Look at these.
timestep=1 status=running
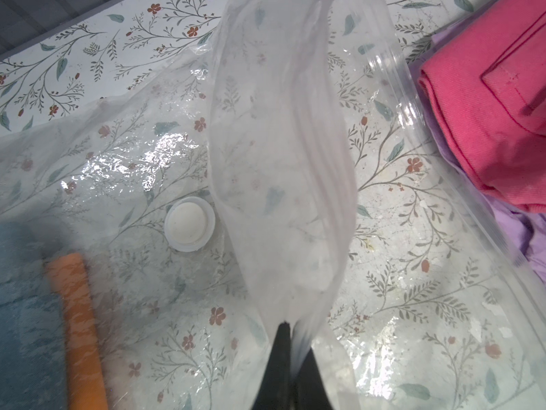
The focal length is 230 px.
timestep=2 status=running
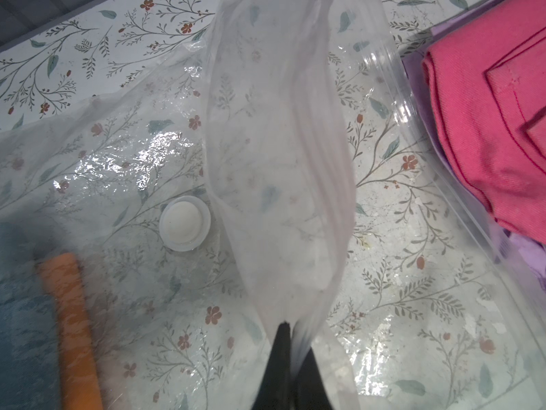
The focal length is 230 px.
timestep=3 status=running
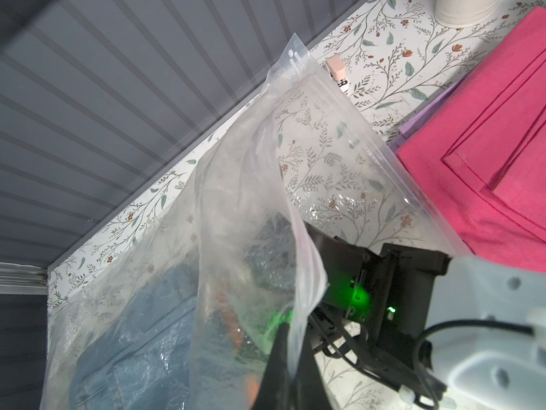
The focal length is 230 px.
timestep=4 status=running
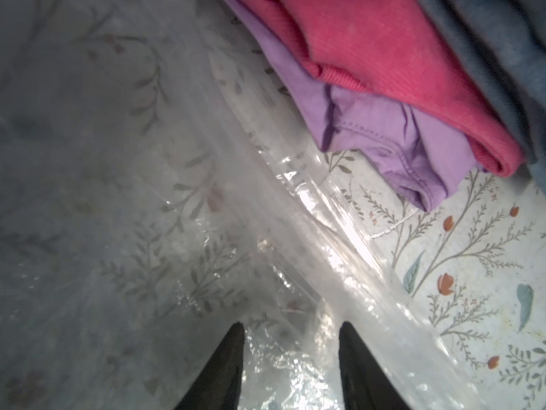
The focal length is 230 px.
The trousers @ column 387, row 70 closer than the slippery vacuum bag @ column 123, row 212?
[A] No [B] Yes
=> B
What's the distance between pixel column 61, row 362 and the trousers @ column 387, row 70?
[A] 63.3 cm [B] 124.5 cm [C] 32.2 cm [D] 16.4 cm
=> D
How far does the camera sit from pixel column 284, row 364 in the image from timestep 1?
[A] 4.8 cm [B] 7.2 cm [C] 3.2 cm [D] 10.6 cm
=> B
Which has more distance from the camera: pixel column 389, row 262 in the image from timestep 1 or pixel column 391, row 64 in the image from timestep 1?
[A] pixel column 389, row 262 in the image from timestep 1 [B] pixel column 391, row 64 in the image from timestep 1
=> B
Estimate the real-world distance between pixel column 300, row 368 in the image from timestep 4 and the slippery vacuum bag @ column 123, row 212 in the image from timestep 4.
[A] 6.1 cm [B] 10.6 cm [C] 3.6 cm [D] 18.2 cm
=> B
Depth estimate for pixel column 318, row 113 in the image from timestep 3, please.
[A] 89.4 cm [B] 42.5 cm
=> B
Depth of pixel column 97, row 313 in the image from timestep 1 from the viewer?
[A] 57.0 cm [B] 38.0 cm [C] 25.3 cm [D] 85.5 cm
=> C
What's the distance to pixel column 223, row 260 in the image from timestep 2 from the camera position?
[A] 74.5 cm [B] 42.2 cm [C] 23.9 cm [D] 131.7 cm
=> C
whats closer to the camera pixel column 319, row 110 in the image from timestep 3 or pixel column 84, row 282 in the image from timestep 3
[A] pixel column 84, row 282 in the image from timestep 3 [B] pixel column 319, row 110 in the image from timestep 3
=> B
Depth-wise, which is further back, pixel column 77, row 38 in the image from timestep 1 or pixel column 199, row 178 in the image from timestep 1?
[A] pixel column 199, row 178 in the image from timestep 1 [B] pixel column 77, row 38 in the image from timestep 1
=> B
